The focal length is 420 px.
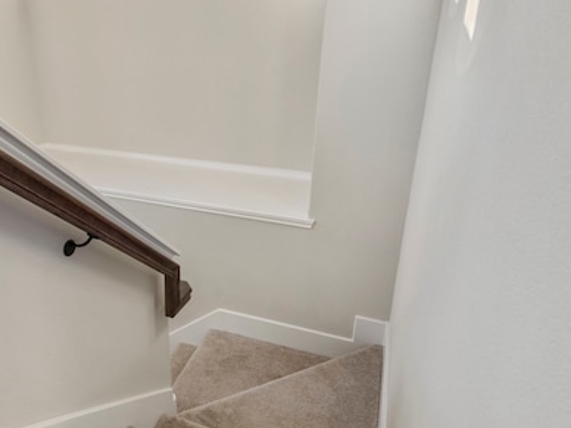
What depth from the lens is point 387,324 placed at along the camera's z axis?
2.62 metres

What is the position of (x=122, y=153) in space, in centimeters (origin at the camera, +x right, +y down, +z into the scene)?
(-145, -54, 356)

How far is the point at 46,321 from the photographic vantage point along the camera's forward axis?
1088 mm

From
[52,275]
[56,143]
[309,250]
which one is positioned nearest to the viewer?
[52,275]

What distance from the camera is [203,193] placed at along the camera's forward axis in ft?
9.41

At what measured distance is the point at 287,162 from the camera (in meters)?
3.27

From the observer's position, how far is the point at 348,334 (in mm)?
2736

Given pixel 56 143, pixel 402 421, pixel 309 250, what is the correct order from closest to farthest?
pixel 402 421, pixel 309 250, pixel 56 143

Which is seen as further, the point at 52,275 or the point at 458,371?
the point at 52,275

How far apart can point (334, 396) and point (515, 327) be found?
6.19 ft

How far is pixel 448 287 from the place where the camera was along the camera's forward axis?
1074mm

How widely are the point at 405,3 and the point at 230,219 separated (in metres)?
1.48

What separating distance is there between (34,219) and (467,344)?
0.98m

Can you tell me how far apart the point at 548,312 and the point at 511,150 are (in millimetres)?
289

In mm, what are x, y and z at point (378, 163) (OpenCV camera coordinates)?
(467, -265, 2285)

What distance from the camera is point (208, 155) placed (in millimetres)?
3395

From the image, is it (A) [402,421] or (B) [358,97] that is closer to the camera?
(A) [402,421]

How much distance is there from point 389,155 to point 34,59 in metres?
3.17

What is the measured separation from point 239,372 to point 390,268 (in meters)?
1.11

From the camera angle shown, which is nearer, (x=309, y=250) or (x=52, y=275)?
(x=52, y=275)

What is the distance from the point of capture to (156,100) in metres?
3.32

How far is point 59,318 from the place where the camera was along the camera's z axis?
1.14 m

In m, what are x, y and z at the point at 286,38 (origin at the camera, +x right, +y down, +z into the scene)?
(-0.01, -1.23, 2.93)
